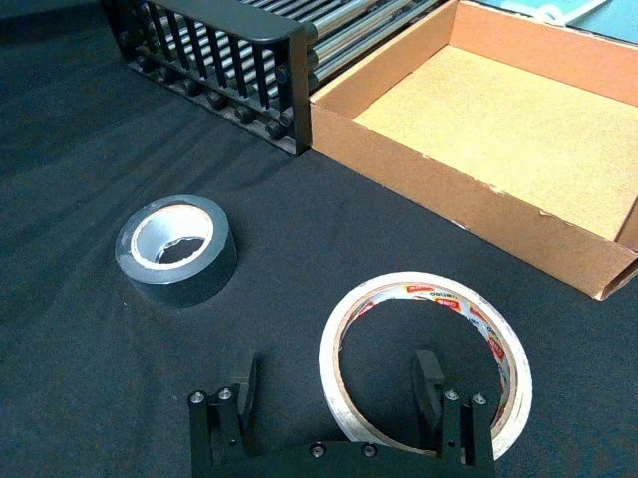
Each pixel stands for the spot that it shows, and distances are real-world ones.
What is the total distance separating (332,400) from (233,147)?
0.191 metres

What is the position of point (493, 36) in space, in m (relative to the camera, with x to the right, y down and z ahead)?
(0.151, -0.183, 0.341)

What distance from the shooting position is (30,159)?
28.3cm

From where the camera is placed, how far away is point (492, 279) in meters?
0.209

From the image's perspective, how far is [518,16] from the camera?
32.2 centimetres

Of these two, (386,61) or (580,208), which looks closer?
(580,208)

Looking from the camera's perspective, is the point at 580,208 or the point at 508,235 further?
the point at 580,208

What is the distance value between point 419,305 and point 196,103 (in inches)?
9.40

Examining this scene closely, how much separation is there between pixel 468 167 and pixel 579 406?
156mm

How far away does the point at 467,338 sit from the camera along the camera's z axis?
19.0 centimetres

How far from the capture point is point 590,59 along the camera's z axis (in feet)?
0.998

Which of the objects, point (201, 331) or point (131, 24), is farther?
point (131, 24)

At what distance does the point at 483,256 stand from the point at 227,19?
0.194 m

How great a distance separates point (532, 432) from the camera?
163 mm

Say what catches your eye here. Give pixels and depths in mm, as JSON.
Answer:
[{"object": "white tape", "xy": [429, 289], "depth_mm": 201}, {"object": "silver tape", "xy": [178, 249], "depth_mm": 226}]

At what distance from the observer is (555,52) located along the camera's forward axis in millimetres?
317

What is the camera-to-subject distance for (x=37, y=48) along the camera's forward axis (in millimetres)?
391

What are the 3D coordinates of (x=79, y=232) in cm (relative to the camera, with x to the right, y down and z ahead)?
(-14.8, -0.8, 23.9)
